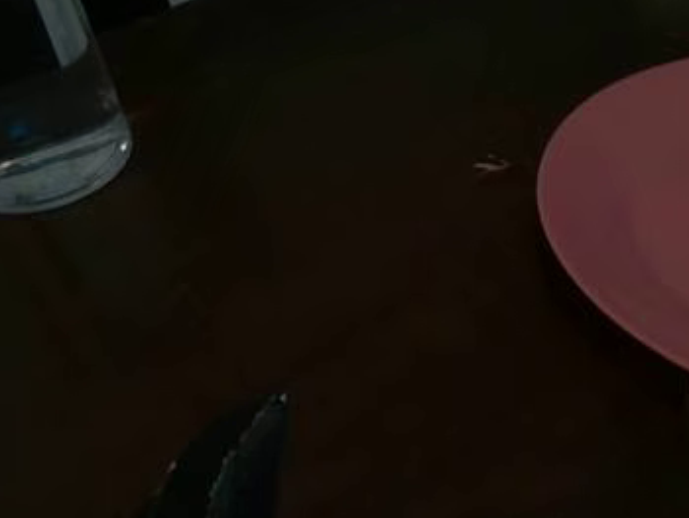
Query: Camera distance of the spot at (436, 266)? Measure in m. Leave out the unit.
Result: 0.270
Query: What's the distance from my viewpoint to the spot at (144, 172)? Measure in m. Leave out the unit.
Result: 0.348
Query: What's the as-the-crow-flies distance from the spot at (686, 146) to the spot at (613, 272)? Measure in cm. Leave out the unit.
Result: 8.0
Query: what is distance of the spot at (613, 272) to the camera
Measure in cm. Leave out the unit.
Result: 24.4
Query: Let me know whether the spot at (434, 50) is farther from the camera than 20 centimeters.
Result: yes
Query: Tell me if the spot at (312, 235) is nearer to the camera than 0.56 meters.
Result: yes
